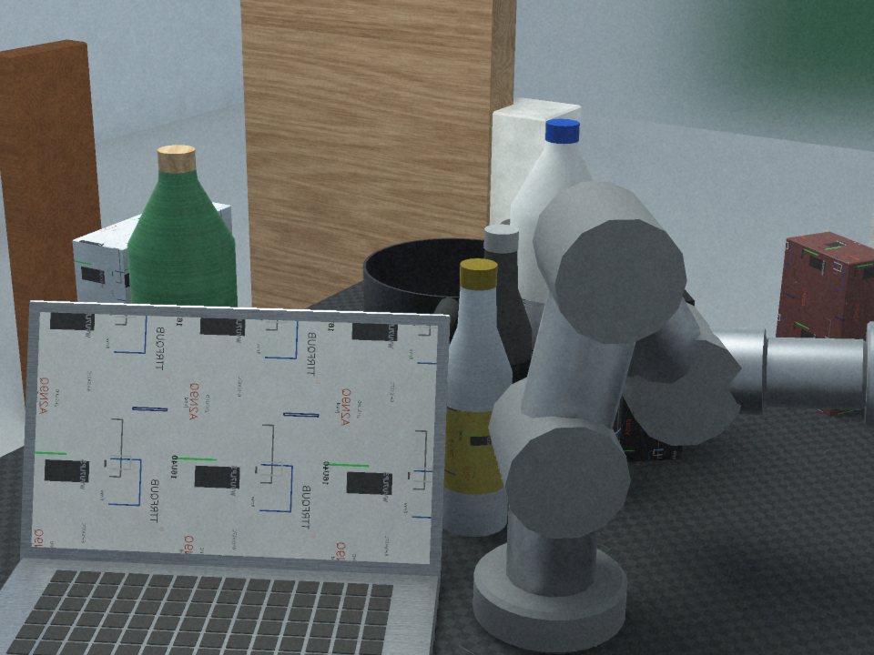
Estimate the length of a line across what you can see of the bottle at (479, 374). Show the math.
Real span ≈ 23.6 cm
Edge pixels: (474, 536), (484, 259)
Span in pixels = √((484 - 474)² + (536 - 259)²) = 277 px
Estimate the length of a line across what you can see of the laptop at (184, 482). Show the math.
Real span ≈ 33.3 cm
Edge pixels: (23, 477), (443, 492)
Span in pixels = √((443 - 23)² + (492 - 477)²) = 420 px
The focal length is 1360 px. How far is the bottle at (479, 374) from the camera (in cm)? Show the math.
Depth = focal length · real span / span in pixels = 1360 · 23.6 / 277 = 115.9 cm
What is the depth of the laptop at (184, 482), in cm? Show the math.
Depth = focal length · real span / span in pixels = 1360 · 33.3 / 420 = 107.8 cm
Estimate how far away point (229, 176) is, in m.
5.010
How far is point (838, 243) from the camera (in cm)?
138.1
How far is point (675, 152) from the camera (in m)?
5.460
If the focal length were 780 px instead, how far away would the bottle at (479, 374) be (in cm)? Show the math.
Depth = focal length · real span / span in pixels = 780 · 23.6 / 277 = 66.5 cm
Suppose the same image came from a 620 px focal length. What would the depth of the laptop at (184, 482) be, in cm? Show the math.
Depth = focal length · real span / span in pixels = 620 · 33.3 / 420 = 49.2 cm
